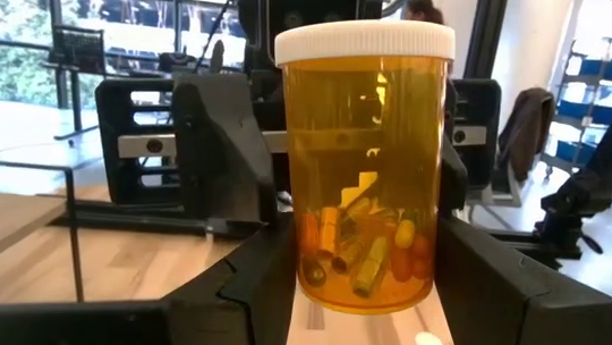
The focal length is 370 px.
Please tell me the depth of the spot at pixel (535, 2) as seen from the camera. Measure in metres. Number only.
3.8
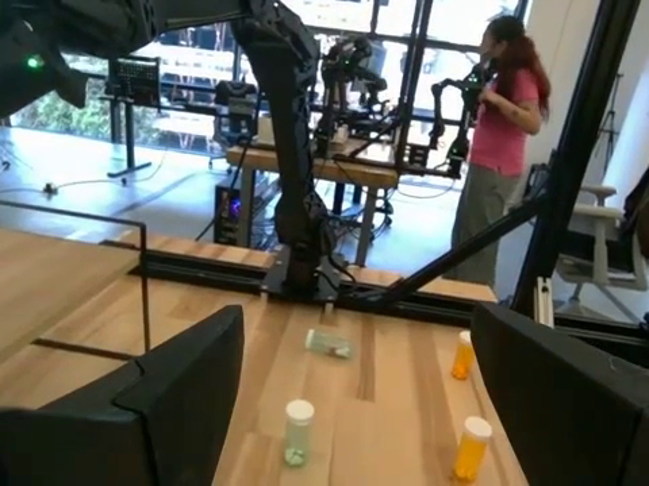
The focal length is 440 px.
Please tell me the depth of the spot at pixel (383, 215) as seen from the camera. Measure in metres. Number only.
3.6
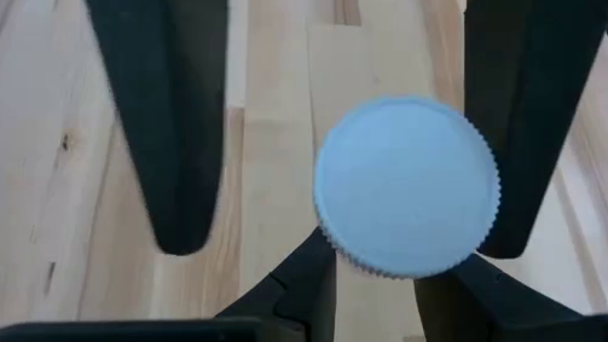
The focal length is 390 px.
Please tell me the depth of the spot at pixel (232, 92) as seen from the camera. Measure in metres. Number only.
0.3
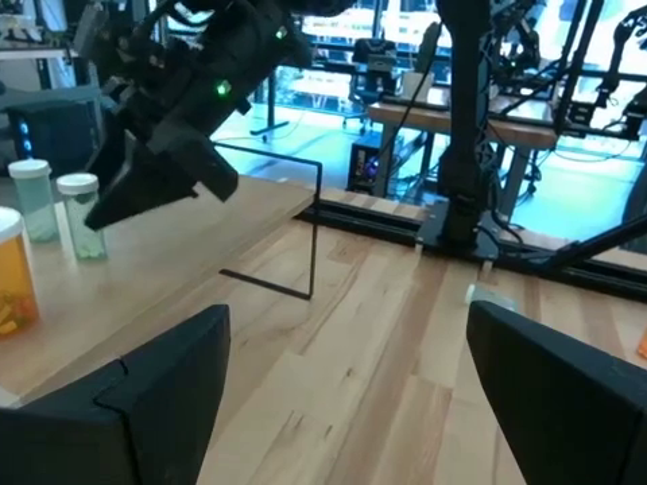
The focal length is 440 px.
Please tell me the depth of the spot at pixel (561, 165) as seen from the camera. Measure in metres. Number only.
3.8
